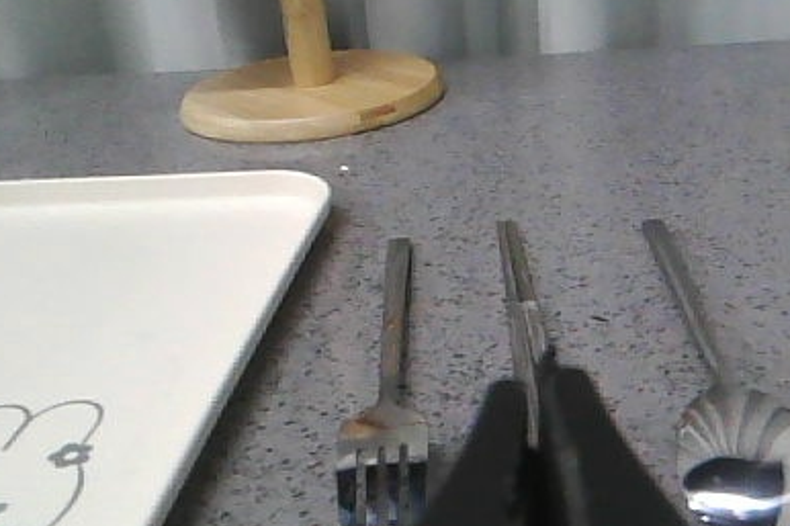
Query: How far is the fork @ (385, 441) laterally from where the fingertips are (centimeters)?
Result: left: 3.8 centimeters
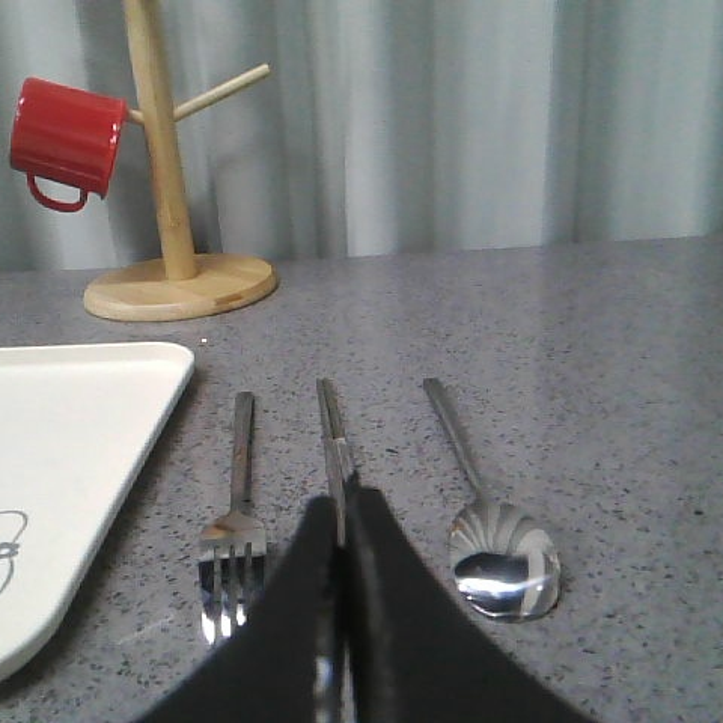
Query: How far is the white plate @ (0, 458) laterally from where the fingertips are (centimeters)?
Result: left: 16.0 centimeters
